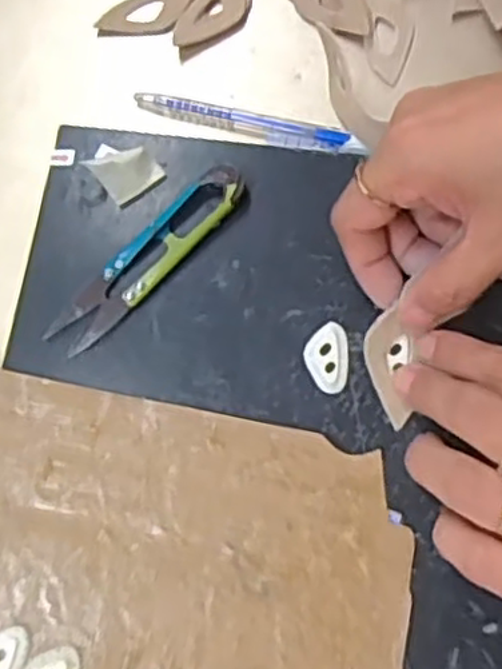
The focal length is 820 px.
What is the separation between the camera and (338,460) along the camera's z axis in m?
0.321

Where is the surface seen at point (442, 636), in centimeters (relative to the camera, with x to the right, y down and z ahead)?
(6.9, 10.4, 31.3)

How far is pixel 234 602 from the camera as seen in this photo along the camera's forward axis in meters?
0.314

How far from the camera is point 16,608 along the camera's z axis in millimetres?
317

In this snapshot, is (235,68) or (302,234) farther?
(235,68)

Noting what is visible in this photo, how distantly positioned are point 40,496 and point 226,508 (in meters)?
0.068

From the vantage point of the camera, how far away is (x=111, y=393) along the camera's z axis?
0.330m

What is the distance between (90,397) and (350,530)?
0.358 ft

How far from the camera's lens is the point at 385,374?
322 millimetres

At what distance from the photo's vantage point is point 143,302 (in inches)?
13.21

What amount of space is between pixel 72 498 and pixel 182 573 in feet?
0.158

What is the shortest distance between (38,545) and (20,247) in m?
0.120

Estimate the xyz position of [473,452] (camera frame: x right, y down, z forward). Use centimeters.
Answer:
(7.3, 3.7, 27.7)

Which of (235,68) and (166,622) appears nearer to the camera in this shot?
(166,622)

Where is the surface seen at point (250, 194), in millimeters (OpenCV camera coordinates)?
(0, -59, 342)

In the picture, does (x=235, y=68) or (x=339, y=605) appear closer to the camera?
(x=339, y=605)

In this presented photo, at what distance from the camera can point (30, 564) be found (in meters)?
0.321

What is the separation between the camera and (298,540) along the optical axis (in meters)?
0.316

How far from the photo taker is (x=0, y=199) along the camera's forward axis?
0.375 m

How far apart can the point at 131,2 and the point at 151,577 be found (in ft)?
0.831

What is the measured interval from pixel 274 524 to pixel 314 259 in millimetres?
101
